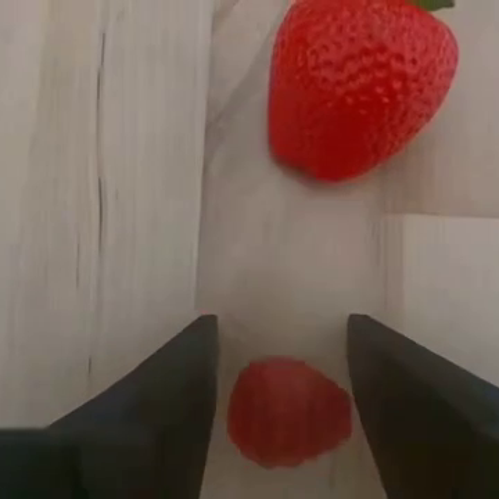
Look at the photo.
Would the gripper be moving toward the red strawberry @ <362, 83> if it traveled left?
1) No
2) Yes

1

Work out the camera-relative left/right, up/down and forward/back move that takes the small red raspberry @ <289, 413> to the spot where the red strawberry @ <362, 83> is.
1) right by 0.5 inches / down by 2.7 inches / back by 0.5 inches
2) right by 0.5 inches / up by 2.7 inches / back by 0.5 inches

2

